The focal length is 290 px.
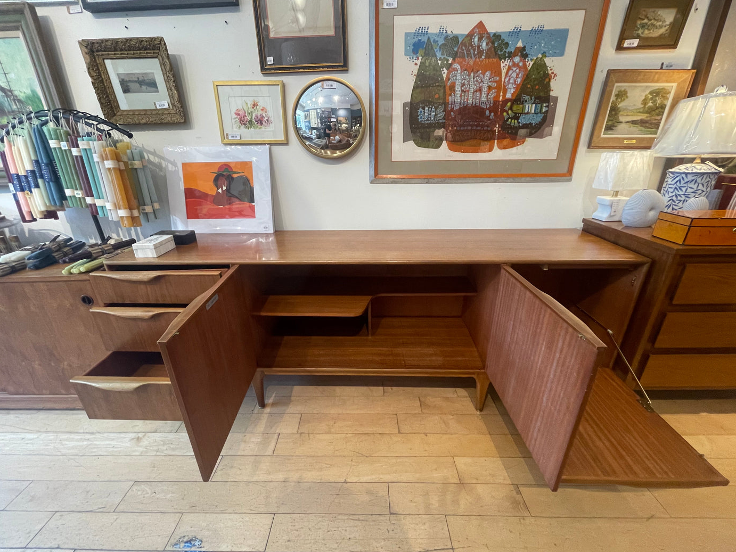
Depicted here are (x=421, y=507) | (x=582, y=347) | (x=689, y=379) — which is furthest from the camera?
(x=689, y=379)

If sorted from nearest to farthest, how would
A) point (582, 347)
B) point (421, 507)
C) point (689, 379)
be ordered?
point (582, 347) → point (421, 507) → point (689, 379)

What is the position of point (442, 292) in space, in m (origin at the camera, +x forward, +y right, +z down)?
(1.34, 0.35, 0.08)

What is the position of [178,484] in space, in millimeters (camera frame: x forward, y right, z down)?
(997, -668, 733)

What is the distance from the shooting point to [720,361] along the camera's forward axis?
3.63 ft

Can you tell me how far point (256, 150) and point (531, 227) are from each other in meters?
1.43

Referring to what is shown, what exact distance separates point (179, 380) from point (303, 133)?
1.13 meters

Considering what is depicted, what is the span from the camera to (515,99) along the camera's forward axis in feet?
4.19

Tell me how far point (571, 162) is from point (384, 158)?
889mm

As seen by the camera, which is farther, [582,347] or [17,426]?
[17,426]

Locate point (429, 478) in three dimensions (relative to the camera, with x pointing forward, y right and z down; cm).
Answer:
(100, 21, 71)

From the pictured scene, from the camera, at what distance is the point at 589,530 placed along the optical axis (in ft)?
2.85

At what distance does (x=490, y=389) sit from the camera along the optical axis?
140 centimetres

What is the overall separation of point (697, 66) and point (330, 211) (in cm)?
169

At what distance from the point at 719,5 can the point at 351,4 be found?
144cm

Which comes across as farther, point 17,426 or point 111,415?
point 17,426

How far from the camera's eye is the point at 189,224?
1.44 m

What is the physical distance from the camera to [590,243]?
1207 mm

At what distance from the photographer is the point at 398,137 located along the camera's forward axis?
1344 millimetres

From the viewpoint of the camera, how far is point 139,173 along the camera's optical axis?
1.28 metres

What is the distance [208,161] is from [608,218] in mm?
1901

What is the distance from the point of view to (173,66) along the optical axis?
50.0 inches
